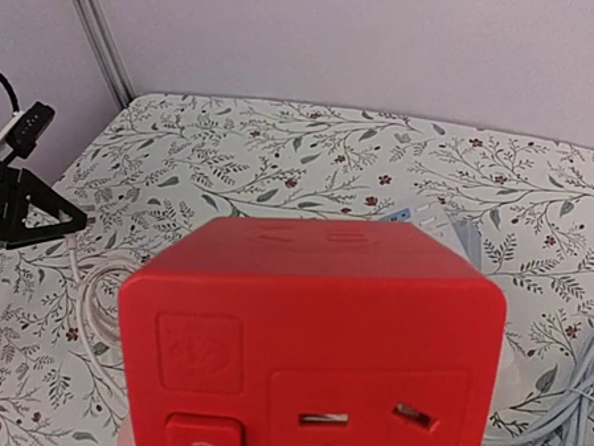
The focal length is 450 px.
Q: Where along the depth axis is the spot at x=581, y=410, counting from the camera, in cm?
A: 29.5 centimeters.
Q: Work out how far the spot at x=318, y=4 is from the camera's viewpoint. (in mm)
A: 562 millimeters.
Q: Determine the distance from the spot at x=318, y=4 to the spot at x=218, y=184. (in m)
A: 0.279 meters.
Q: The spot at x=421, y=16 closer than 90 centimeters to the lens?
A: Yep.
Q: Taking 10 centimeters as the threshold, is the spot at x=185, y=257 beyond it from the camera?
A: Nope.
